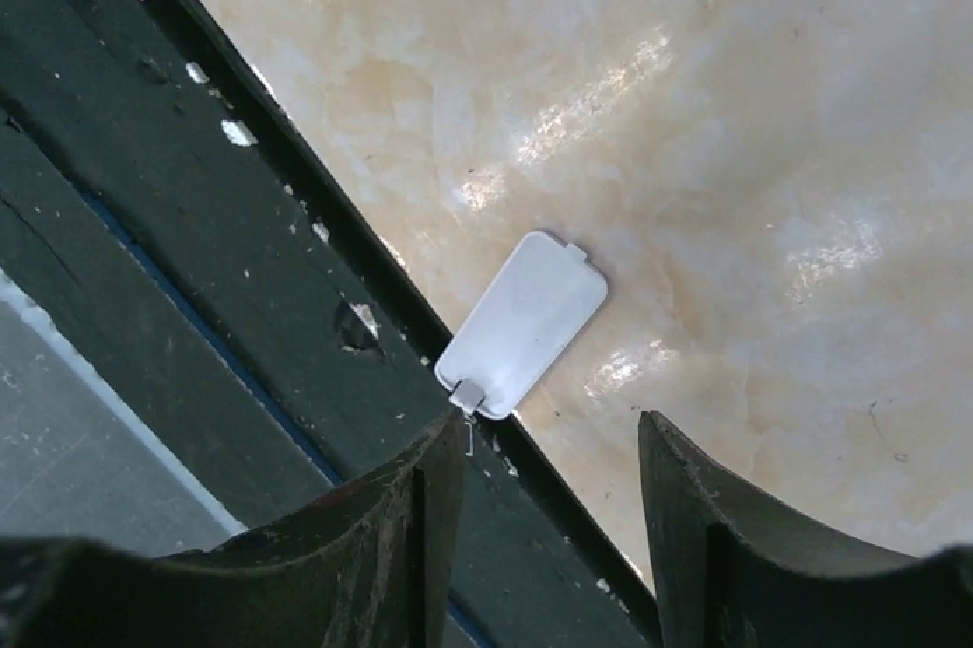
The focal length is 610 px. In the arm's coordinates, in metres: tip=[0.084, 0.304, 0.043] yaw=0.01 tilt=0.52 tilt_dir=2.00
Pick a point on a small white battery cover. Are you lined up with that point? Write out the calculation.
Small white battery cover: pixel (522, 325)
Spot straight below the gripper: (578, 366)
Gap right in the picture ~ -0.016 m
Gap up in the picture ~ 0.013 m
Picture right, in the arm's axes = (cos(yaw), sin(yaw)) = (cos(0.01), sin(0.01)) = (1.000, 0.010)
Picture up, in the arm's axes = (-sin(yaw), cos(yaw)) = (-0.010, 1.000)
Move = gap right * picture right + gap up * picture up = -0.016 * (1.000, 0.010) + 0.013 * (-0.010, 1.000) = (-0.016, 0.013) m
Target = tip + move = (0.084, 0.304) + (-0.016, 0.013) = (0.068, 0.317) m
Length of the move = sqrt((-0.016)**2 + 0.013**2) = 0.021 m
Lined up (within 0.02 m)? 0.021 >= 0.02, so no
